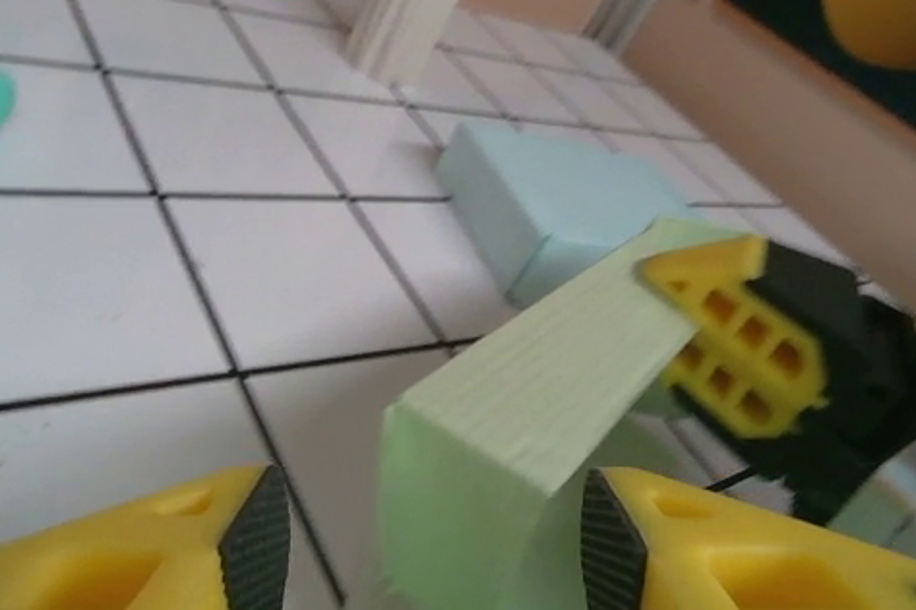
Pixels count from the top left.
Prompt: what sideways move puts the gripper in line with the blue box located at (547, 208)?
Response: right by 5.9 cm

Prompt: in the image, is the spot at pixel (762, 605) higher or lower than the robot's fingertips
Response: lower

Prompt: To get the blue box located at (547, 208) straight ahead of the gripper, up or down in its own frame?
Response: down

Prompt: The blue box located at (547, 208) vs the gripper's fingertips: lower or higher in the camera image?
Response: higher

